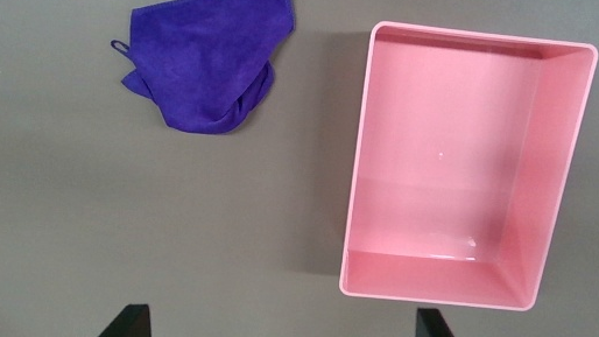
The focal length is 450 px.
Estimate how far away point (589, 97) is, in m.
0.582
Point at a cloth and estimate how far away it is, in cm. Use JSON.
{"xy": [206, 68], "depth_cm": 56.9}
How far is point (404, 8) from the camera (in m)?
0.555
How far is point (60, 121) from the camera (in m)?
0.598
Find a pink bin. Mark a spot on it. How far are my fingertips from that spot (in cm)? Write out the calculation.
Where the fingertips would meet: pixel (287, 316), depth ≈ 16.4 cm
Pink bin: pixel (548, 187), depth ≈ 53.0 cm
Forward = object depth − fingertip depth = 53.0 − 16.4 = 36.6 cm
Right of the fingertips ≈ 28.4 cm
Down from the fingertips ≈ -1.8 cm
Total distance = √(forward² + right² + down²) = √(36.6² + 28.4² + (-1.8)²) = 46.4 cm
